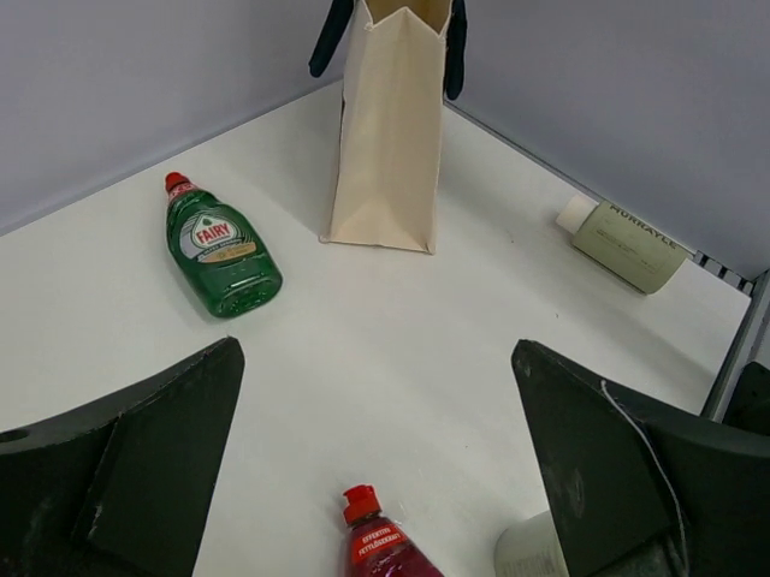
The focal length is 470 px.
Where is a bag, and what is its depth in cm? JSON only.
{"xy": [383, 207], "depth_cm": 56.1}
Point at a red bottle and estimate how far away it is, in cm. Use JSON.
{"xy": [383, 552], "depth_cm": 35.2}
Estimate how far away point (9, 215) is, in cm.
52.9
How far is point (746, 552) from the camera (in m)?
0.061
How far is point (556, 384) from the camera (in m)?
0.118
